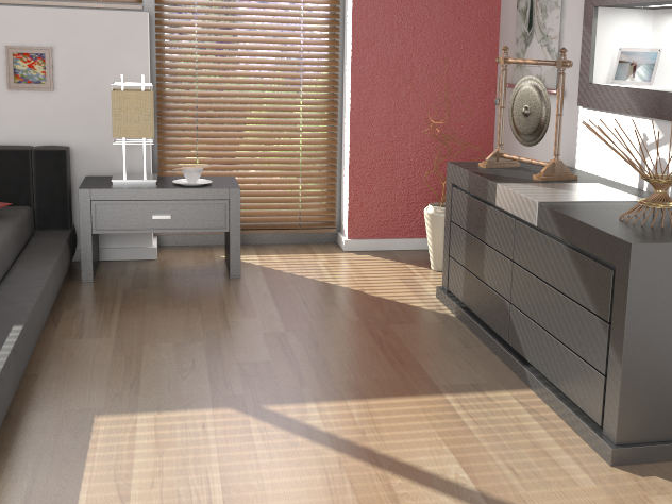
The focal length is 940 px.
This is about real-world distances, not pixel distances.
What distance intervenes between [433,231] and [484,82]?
0.97m

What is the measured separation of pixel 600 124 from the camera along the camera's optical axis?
378cm

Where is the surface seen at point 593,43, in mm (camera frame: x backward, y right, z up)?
(-3800, 1061, 862)

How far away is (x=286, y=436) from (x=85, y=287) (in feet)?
6.13

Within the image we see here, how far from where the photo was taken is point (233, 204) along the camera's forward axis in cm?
436

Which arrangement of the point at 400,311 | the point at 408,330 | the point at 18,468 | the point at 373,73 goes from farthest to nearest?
the point at 373,73 → the point at 400,311 → the point at 408,330 → the point at 18,468

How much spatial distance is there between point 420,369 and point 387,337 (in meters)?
0.37

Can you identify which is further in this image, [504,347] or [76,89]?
[76,89]

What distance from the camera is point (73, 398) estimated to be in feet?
9.70

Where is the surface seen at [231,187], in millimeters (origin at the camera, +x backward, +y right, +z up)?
(-4362, -475, 295)

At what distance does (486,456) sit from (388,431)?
0.31 metres

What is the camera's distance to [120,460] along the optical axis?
8.29ft

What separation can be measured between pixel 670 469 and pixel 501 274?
1070mm

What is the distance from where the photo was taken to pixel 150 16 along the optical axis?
4.84m

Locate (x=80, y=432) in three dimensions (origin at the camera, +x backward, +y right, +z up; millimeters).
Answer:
(-2707, -708, -501)

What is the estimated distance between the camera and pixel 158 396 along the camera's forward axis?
2978 millimetres

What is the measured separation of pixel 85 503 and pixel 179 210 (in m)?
2.18

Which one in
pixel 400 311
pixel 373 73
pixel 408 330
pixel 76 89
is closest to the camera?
pixel 408 330

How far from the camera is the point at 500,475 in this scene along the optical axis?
7.98 ft

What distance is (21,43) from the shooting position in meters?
4.48

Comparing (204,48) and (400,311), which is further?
(204,48)

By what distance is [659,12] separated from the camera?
12.3ft

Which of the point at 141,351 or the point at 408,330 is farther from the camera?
the point at 408,330
